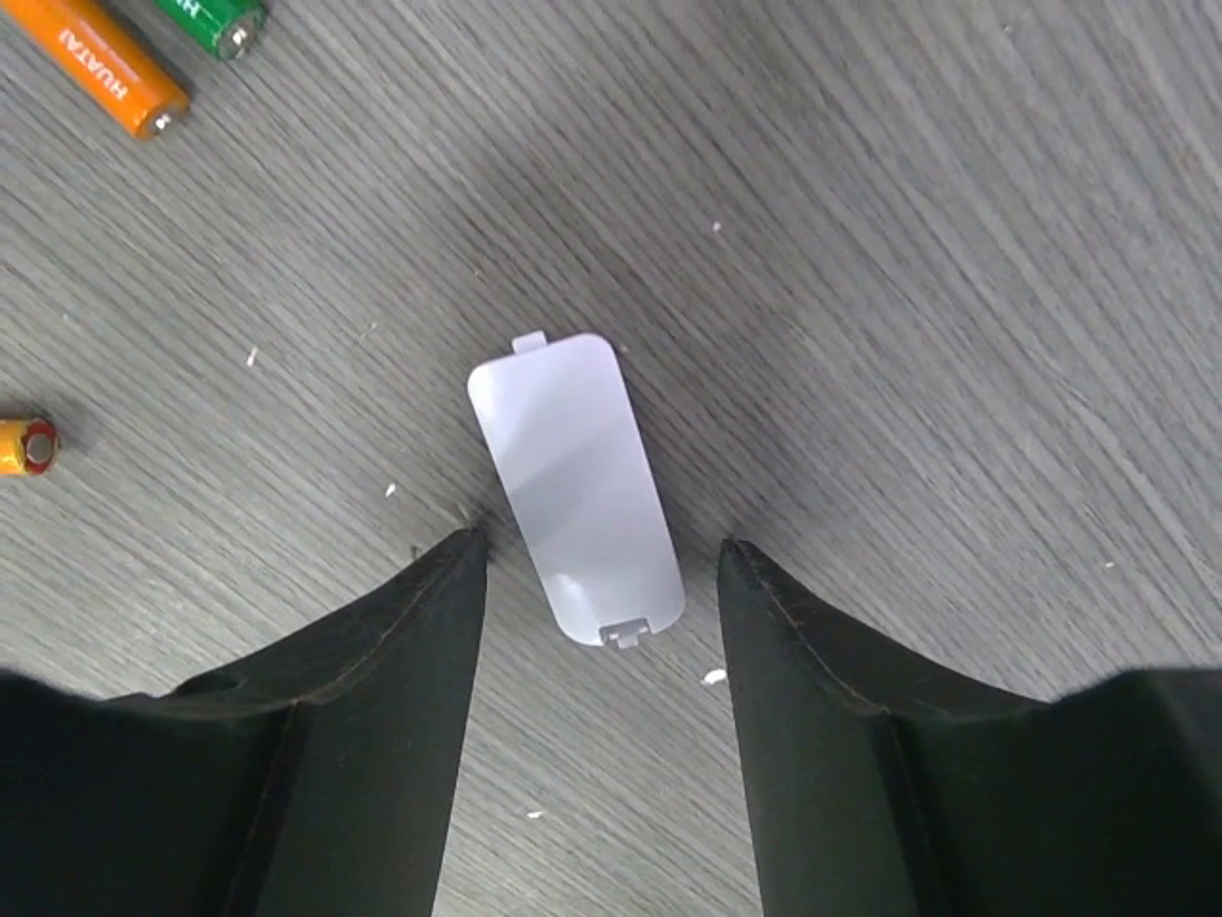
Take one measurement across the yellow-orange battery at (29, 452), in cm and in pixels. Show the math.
Real size ~ 1.0 cm
Edges: (29, 419), (29, 474)
Size in pixels = 474 - 419 = 55 px
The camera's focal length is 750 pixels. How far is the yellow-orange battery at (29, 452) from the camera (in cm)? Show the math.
Depth = focal length * real size / size in pixels = 750 * 1.0 / 55 = 13.6 cm
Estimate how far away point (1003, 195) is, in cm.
11.9
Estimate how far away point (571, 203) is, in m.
0.121
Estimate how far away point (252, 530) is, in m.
0.150
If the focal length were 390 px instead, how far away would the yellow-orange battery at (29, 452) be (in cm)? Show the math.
Depth = focal length * real size / size in pixels = 390 * 1.0 / 55 = 7.1 cm
